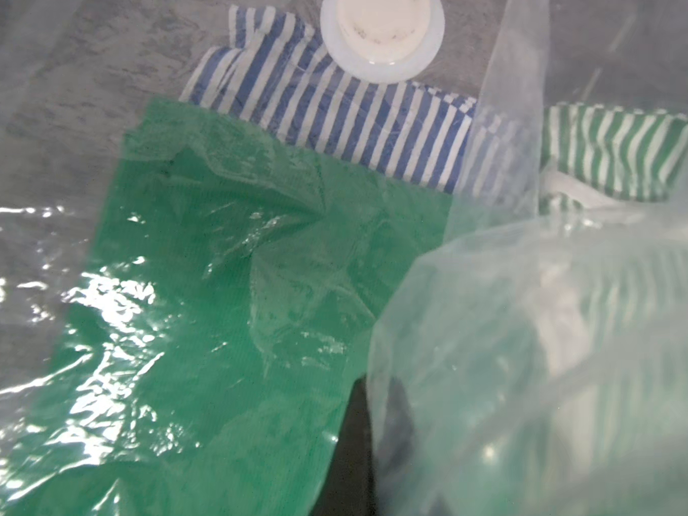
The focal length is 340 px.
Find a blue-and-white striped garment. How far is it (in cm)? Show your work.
Pixel: (272, 80)
Endpoints: (213, 47), (463, 148)
Size in the image = √((463 - 213)² + (148 - 47)²) = 270 px
Physical size ≈ 14.2 cm
Distance = focal length × physical size / size in the image = 340 × 14.2 / 270 = 17.9 cm
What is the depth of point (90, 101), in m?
0.16
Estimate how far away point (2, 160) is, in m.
0.15
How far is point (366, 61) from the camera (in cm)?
18.5
